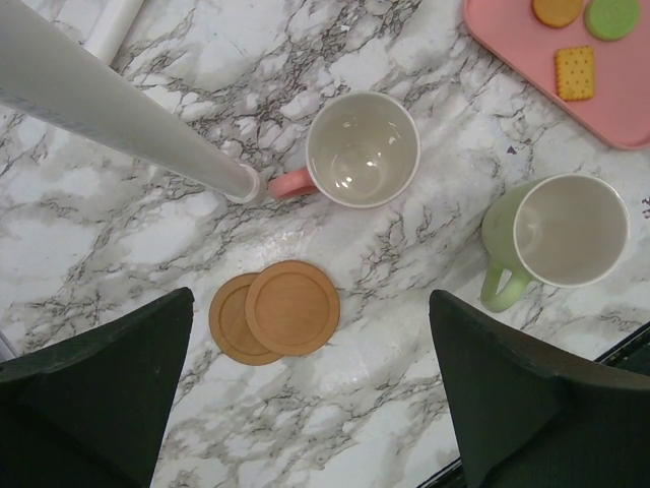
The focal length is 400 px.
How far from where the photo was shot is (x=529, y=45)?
36.7 centimetres

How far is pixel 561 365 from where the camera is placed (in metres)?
0.078

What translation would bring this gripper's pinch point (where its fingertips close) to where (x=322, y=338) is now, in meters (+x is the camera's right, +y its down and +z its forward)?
(0.001, 0.065, 0.227)

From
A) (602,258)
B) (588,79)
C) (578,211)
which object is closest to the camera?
(602,258)

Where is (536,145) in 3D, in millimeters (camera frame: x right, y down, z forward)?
(197, -97, 373)

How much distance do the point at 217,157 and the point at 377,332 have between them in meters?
0.230

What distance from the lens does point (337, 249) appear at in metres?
0.386

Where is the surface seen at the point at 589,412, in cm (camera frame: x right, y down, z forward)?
(3.9, 2.4, 5.9)

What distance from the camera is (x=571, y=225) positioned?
0.328 meters

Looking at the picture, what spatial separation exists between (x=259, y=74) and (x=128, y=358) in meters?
0.343

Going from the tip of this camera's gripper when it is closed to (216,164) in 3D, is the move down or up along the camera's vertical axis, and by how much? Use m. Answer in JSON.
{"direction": "up", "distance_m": 0.071}

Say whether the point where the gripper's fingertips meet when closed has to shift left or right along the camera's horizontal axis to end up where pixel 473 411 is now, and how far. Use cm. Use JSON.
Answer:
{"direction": "right", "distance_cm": 4.6}

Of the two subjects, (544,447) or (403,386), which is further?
(403,386)

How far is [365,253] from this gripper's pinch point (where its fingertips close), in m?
0.240

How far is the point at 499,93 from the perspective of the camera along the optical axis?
1.224 ft

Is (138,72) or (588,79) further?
(138,72)

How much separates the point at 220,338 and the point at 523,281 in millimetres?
273

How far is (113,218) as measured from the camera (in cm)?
39.5

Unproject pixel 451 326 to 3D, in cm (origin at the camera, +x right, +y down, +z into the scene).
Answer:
(3.8, 2.4, 12.3)

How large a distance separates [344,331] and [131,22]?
361 mm

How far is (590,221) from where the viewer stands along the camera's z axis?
30.4cm

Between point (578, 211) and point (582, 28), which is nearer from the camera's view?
point (578, 211)

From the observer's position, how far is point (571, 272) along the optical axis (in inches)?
11.78

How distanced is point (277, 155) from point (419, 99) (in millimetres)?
146

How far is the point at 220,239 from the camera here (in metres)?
0.391

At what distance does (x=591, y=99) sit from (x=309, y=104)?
0.865ft

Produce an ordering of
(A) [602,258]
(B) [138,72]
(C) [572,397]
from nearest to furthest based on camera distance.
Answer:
1. (C) [572,397]
2. (A) [602,258]
3. (B) [138,72]
